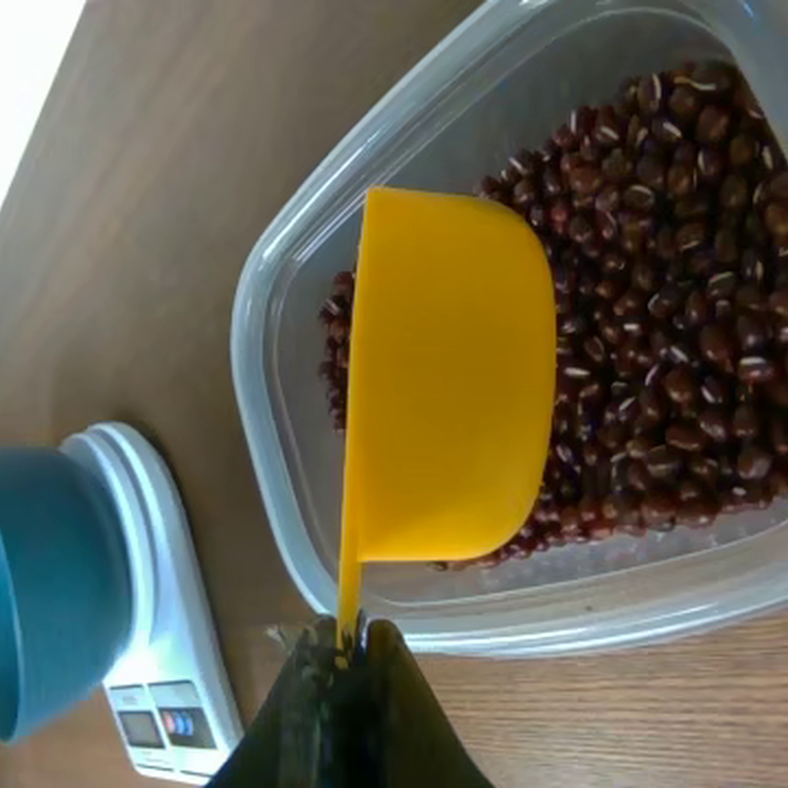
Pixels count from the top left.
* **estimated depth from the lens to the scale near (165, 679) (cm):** 40.4
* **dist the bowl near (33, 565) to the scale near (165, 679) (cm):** 11.2
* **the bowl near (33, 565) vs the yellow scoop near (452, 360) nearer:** yellow scoop
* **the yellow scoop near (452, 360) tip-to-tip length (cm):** 5.9
